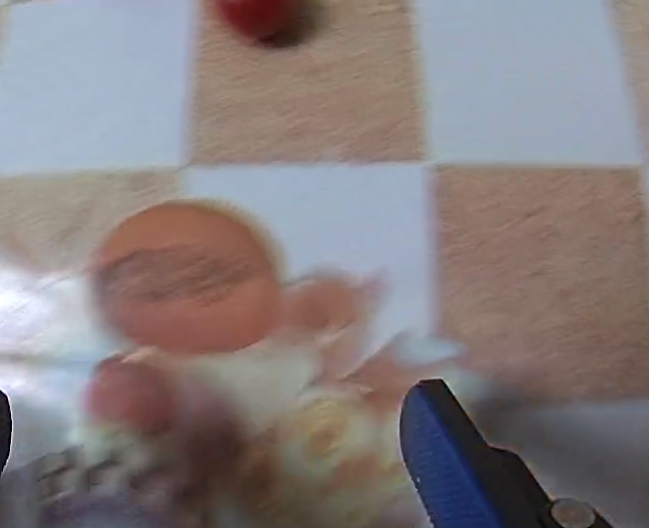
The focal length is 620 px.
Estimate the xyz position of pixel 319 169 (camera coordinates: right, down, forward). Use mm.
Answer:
(-1, -25, 163)

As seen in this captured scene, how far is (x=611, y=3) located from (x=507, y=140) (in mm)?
66

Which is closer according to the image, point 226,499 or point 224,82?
point 226,499

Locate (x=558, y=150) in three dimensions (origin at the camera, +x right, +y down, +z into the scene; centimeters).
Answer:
(6.7, -3.0, 16.3)

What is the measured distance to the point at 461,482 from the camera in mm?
95

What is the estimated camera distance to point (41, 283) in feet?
0.52

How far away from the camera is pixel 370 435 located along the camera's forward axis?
149mm

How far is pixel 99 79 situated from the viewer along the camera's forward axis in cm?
16.9

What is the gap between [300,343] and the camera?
154mm

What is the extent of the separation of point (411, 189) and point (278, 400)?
0.06 m

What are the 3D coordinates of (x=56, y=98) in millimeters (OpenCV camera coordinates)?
(-80, -50, 168)

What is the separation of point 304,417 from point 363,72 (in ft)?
0.31

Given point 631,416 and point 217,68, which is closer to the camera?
point 631,416

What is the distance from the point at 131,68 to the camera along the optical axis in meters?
0.17

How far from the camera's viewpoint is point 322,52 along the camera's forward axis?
169mm

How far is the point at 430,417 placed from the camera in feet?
0.37

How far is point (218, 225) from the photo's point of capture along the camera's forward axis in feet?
0.53

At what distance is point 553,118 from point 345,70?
61 millimetres

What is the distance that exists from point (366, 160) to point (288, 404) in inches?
2.61

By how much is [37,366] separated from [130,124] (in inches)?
2.89
